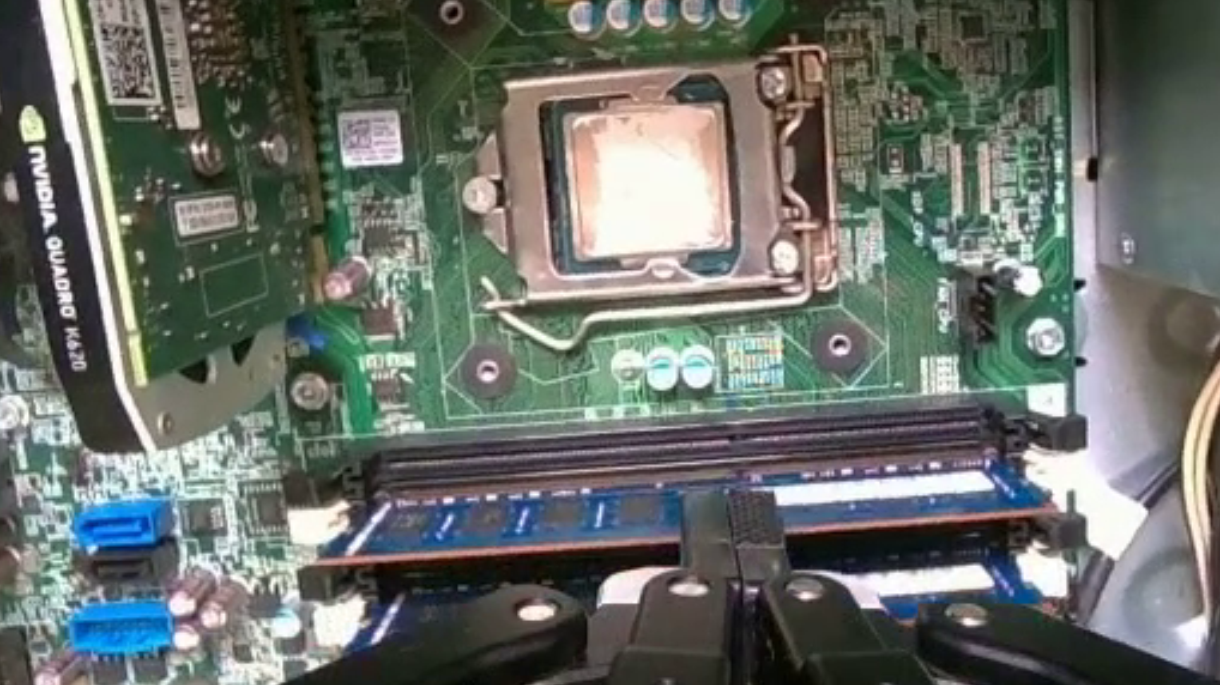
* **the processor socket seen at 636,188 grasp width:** 5.2cm
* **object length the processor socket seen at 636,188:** 7.3cm
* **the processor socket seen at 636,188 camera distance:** 19.2cm
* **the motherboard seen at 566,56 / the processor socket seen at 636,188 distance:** 3.1cm
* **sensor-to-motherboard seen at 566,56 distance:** 19.3cm
